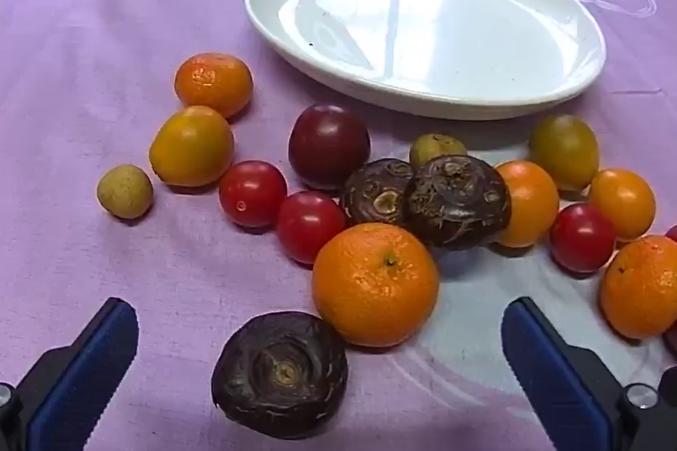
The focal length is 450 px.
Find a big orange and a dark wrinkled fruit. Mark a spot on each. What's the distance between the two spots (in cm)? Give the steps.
Big orange: pixel (375, 279), depth ≈ 14.2 cm
Dark wrinkled fruit: pixel (282, 371), depth ≈ 13.5 cm
Gap across the image ≈ 4.2 cm
Depth gap = 14.2 - 13.5 = 0.7 cm
Total distance = sqrt(gap across the image^2 + depth gap^2) = sqrt(4.2^2 + 0.7^2) = 4.3 cm
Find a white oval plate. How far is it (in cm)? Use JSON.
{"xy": [431, 27], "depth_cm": 30.2}
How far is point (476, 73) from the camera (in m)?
0.26
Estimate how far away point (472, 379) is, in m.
0.15
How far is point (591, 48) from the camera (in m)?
0.25
